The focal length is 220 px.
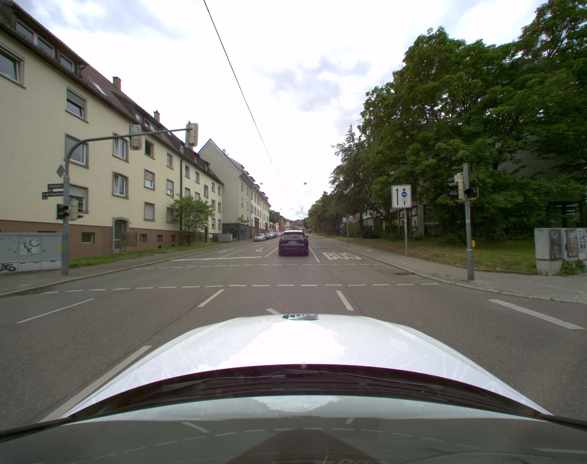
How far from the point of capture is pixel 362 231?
102ft

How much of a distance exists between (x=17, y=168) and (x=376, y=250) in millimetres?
20608

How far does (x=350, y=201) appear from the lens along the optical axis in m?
26.4

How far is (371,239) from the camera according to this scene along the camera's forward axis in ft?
83.3

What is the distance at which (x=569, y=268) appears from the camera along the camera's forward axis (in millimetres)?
7018

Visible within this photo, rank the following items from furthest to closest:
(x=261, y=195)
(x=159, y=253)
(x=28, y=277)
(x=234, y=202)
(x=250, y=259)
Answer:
(x=261, y=195) → (x=234, y=202) → (x=159, y=253) → (x=250, y=259) → (x=28, y=277)

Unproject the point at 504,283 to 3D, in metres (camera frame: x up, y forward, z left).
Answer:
(-1.40, 5.87, -5.52)

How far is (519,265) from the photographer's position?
7673mm

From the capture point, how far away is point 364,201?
25417mm

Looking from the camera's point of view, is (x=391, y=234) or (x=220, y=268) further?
(x=391, y=234)

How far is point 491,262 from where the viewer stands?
823 centimetres

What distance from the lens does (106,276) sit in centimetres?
908

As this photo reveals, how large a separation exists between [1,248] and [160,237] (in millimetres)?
13230

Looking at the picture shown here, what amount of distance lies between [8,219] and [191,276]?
10.1 metres

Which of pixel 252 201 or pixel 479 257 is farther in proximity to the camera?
pixel 252 201

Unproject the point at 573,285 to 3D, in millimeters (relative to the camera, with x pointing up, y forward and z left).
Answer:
(-1379, 5623, -7060)

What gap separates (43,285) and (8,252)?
12.4 feet

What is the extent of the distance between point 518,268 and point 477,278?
2.18 meters

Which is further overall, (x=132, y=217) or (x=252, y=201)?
(x=252, y=201)

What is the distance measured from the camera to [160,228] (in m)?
21.7

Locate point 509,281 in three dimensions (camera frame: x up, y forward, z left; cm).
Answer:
(-140, 613, -592)

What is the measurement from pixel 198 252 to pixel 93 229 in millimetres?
6759

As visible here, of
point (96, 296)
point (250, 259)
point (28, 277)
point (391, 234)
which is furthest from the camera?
point (391, 234)
